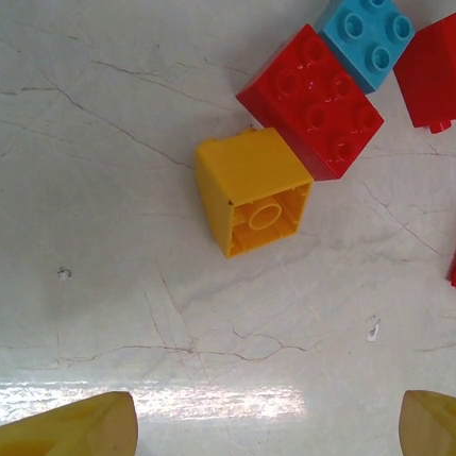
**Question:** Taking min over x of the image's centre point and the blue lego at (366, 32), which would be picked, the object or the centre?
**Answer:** the centre

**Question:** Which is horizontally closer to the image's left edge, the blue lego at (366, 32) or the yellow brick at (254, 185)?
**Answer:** the yellow brick

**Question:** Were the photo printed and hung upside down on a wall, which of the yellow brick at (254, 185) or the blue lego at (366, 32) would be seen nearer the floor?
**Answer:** the blue lego

